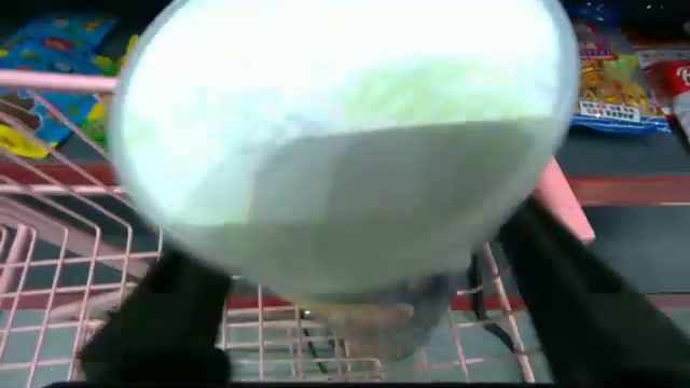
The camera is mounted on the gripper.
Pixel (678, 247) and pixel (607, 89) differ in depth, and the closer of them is pixel (607, 89).
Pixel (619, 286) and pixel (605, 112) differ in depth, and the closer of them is pixel (619, 286).
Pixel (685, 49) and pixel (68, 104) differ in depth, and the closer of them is pixel (68, 104).
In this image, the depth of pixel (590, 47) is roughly 47 centimetres.
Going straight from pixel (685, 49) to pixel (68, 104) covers 81 centimetres.
